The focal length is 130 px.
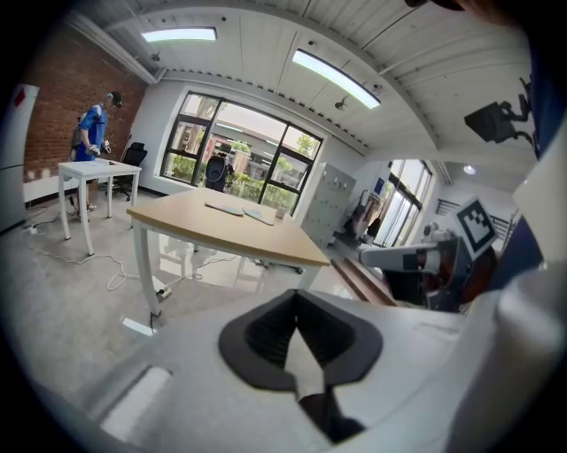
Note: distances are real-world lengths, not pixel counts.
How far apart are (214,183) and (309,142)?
7.724 ft

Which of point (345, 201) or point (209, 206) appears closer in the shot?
point (209, 206)

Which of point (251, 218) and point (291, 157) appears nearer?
point (251, 218)

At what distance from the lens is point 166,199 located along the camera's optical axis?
588mm

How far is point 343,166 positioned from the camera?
2.986 m

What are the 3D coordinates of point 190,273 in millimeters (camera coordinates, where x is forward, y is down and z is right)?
(1023, 461, -911)

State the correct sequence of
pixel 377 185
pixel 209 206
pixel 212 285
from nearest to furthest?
pixel 209 206
pixel 212 285
pixel 377 185

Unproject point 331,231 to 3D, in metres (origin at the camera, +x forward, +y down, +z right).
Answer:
(3.014, 0.170, 0.998)

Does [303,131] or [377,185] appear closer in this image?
[303,131]

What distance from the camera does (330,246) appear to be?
11.359 ft

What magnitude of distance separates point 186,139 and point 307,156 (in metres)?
2.909

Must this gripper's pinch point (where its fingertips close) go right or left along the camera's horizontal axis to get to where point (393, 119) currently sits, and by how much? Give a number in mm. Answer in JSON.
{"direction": "right", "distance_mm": 1726}

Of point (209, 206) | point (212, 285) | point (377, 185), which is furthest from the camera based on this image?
point (377, 185)

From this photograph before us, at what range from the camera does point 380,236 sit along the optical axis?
14.654 ft

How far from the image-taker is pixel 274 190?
3170 mm

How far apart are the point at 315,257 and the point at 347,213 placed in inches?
123.11

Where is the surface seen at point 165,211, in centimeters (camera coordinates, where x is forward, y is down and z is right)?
(47.8, -6.0, -56.3)

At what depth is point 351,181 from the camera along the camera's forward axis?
271.3 centimetres

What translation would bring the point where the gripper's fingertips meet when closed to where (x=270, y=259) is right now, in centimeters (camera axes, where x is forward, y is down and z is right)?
(45.8, 10.3, -8.7)

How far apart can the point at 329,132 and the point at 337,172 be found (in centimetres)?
102.1

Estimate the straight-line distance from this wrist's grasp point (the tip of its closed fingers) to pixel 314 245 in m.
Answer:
0.731

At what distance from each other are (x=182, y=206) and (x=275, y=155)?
271.0 centimetres

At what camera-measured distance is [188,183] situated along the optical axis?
261.9cm

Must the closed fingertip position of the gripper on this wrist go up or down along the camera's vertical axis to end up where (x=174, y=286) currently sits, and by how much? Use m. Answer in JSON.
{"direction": "down", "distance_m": 0.449}

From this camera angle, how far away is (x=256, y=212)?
3.116ft

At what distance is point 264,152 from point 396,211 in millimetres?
4986

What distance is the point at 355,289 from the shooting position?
5.659 ft
